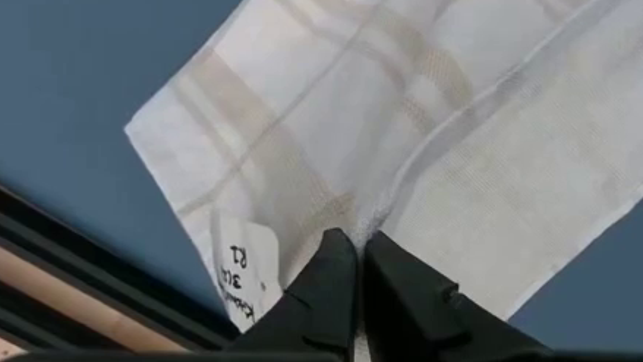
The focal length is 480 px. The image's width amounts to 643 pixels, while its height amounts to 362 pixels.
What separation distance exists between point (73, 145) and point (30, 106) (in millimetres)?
31

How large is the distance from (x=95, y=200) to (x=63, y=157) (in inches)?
1.17

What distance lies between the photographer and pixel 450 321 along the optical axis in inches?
2.60

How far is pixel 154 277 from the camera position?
29.1 cm

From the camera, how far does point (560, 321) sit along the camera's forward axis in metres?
0.33

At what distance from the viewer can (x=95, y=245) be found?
28.1 centimetres

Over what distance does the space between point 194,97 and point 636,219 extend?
0.929 feet

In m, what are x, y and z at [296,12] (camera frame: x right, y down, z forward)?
(-0.013, -0.087, 0.244)

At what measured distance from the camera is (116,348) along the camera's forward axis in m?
0.30

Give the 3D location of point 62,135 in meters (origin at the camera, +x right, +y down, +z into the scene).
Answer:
(-0.145, -0.025, 0.262)

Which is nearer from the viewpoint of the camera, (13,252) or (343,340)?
(343,340)

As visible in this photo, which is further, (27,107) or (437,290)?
(27,107)

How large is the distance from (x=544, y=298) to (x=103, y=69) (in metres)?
0.31

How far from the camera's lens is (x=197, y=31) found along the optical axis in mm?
252

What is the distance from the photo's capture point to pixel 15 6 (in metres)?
0.24

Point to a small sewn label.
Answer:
(243,270)

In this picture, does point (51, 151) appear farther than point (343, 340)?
Yes

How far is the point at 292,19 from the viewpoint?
24.5 cm
